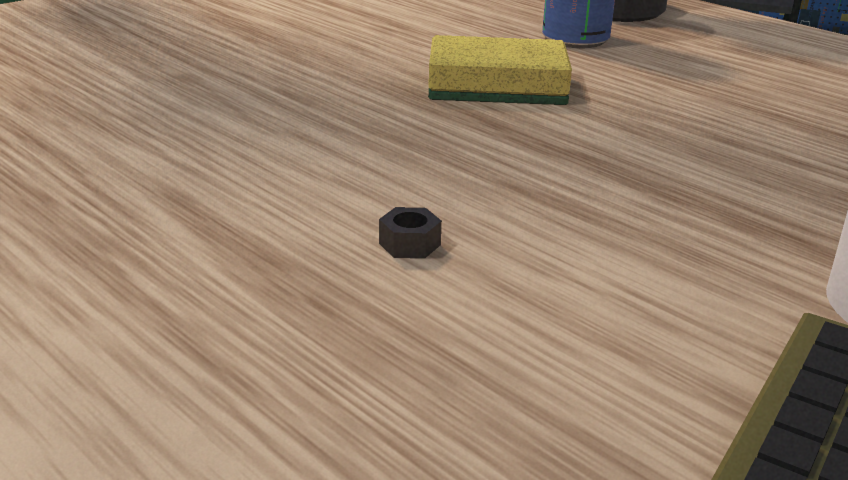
i need the depth for the sponge located at (499, 70)
In inches, please.
about 24.0 inches
Check whether the distance from the camera to the spot at (557, 68) is below 50 inches.
yes
Which is nearer to us in this shot, the nut located at (410, 232) or the spot at (844, 447)?
the spot at (844, 447)
How far is the spot at (286, 2) beyond the spot at (804, 445) as seen from the camera? In inches, please.
about 20.0 inches
What's the range from the camera to the spot at (836, 394)? In inches, please.
about 13.1 inches
Give the depth of the spot at (308, 471) relative to the camera. In inches, please.
about 12.5 inches
Estimate the camera's range to the spot at (830, 302). In inches, please.
about 16.4 inches
